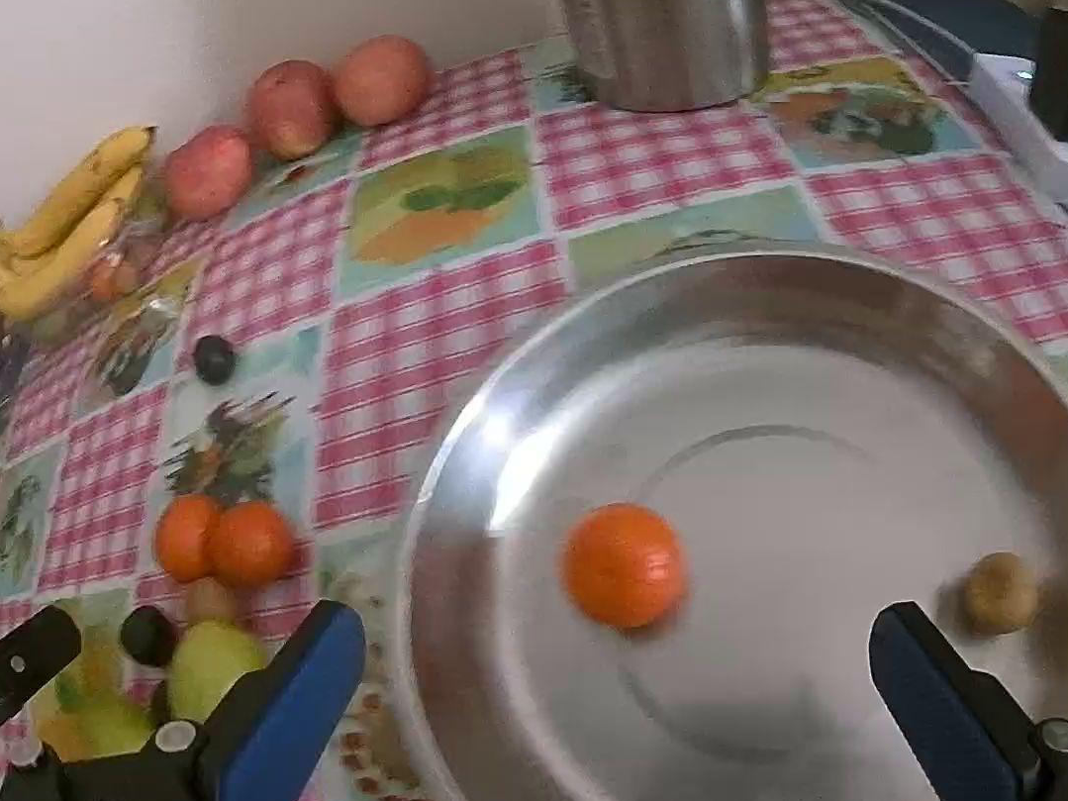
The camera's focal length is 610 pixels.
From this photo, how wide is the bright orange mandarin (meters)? 0.036 metres
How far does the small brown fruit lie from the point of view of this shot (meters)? 0.148 metres
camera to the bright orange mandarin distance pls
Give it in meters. 0.166 metres
